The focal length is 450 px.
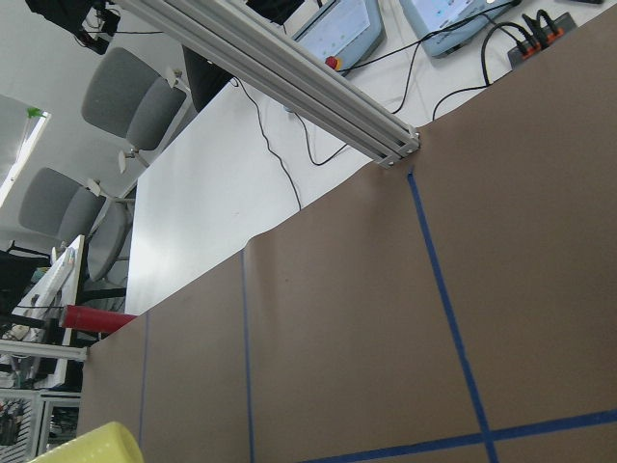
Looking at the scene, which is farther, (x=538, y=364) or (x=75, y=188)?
(x=75, y=188)

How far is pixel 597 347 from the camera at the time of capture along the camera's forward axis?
1.359 feet

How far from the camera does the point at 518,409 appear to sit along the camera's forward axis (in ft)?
1.473

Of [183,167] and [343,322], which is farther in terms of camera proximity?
[183,167]

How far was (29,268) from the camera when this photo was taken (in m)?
1.982

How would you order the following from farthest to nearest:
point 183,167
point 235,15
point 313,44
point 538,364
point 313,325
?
point 183,167 > point 313,44 > point 313,325 > point 538,364 > point 235,15

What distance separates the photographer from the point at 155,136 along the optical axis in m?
2.423

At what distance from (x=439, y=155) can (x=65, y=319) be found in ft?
3.659

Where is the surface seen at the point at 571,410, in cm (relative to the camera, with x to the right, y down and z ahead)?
(24.5, 16.9, 41.6)

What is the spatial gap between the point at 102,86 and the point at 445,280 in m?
2.239

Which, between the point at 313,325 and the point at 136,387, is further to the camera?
the point at 136,387

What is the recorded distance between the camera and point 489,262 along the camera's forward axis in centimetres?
51.4

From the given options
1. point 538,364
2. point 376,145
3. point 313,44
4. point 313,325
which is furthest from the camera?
point 313,44

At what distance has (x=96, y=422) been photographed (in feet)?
3.844

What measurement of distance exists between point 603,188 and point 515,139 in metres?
0.118

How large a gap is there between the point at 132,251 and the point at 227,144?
58.2 centimetres

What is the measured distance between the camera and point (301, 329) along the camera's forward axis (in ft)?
2.326

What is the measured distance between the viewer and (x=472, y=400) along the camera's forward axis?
48.4 cm

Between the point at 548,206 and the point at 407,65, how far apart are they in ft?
1.530

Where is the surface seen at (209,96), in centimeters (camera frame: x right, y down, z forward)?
(-34.5, -45.9, 153.7)

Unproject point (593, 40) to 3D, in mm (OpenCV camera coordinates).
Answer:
(316, -211, 494)

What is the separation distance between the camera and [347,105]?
539 mm

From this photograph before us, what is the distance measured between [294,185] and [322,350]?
44.0cm
